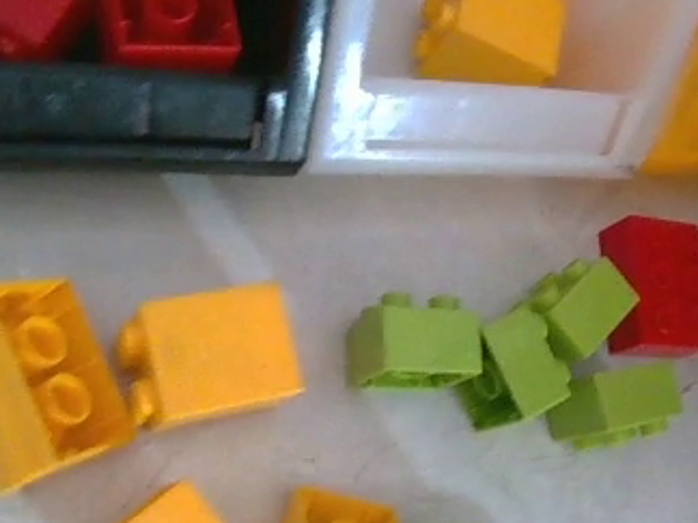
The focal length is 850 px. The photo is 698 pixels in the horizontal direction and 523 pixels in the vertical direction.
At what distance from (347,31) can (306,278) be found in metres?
0.079

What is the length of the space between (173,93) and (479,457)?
0.481 feet

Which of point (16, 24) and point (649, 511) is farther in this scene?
point (649, 511)

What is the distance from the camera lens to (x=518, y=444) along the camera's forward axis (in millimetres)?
279

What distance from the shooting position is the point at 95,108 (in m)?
0.224

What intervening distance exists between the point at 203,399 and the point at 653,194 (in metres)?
0.207

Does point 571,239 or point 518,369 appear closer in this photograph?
point 518,369

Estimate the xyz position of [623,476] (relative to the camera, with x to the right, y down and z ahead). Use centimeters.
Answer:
(9.8, 7.6, 29.0)

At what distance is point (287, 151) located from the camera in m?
0.243

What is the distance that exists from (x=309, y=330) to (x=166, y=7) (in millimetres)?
101

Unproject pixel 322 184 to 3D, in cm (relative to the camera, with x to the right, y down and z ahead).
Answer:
(-0.9, -2.5, 28.4)

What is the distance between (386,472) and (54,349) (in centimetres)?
10.6

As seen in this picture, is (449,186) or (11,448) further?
(449,186)

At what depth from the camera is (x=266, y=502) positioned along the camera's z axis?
24.5 centimetres

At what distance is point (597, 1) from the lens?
297mm

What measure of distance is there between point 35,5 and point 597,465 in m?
0.225

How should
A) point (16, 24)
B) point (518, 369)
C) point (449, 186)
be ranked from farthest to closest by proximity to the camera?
point (449, 186) > point (518, 369) > point (16, 24)

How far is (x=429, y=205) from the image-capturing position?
0.296 meters

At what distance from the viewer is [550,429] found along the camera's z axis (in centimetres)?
28.5

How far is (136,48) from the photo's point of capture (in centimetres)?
22.7

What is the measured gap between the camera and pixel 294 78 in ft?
0.763

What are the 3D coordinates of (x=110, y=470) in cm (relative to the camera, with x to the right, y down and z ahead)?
(-6.6, 5.8, 23.3)

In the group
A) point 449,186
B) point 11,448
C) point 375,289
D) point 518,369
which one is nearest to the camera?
point 11,448
